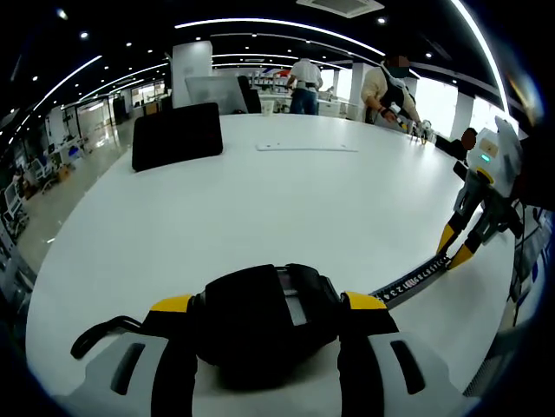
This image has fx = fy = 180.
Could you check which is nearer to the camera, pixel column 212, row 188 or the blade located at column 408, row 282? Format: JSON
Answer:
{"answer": "blade located at column 408, row 282"}
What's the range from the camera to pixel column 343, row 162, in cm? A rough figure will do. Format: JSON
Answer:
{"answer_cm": 43}
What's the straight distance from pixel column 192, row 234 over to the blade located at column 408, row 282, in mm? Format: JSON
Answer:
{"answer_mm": 270}
